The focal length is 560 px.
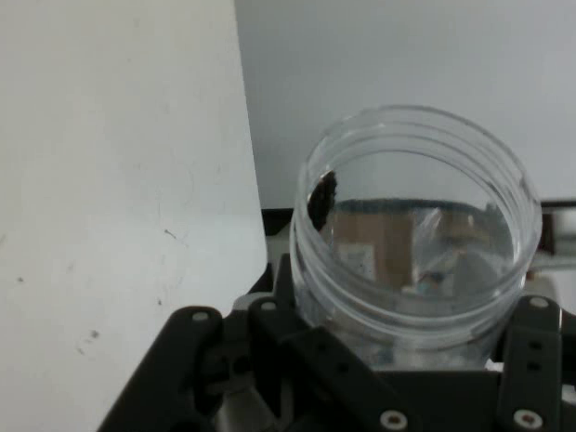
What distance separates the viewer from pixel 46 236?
40.2 centimetres

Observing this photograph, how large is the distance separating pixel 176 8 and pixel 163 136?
0.14 metres

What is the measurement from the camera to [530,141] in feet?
3.21

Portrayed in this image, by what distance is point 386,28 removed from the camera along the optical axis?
0.97m

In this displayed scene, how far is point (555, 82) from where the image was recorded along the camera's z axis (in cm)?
93.2

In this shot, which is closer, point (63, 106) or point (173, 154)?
point (63, 106)

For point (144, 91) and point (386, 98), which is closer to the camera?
point (144, 91)

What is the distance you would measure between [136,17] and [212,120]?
163mm

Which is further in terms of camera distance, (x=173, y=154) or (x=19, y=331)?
(x=173, y=154)

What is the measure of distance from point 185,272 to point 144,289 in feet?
0.25

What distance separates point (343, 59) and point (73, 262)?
723 mm

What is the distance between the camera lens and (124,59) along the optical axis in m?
0.49

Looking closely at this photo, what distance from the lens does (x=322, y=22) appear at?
3.294ft

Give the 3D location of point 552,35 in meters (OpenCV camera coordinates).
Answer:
(0.424, -0.290, 0.907)

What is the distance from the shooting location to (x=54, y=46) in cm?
41.3

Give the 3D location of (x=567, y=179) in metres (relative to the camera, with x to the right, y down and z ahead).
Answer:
(0.486, -0.063, 0.987)

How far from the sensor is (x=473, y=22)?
0.93 m
